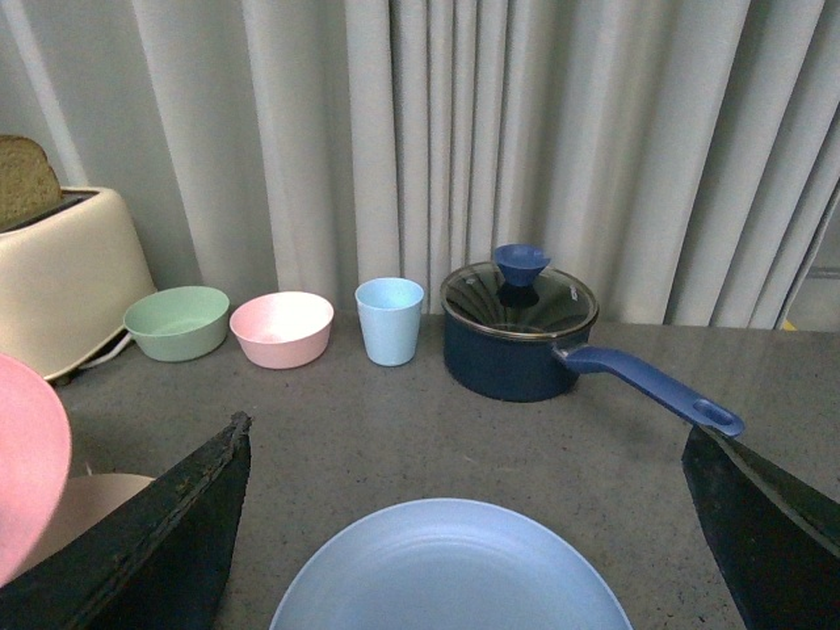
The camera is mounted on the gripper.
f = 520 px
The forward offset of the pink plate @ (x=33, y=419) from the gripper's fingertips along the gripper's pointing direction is 17.6cm.
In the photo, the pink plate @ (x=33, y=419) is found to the left of the gripper.
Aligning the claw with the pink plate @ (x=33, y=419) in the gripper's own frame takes 25.4cm to the left and 14.9cm down.
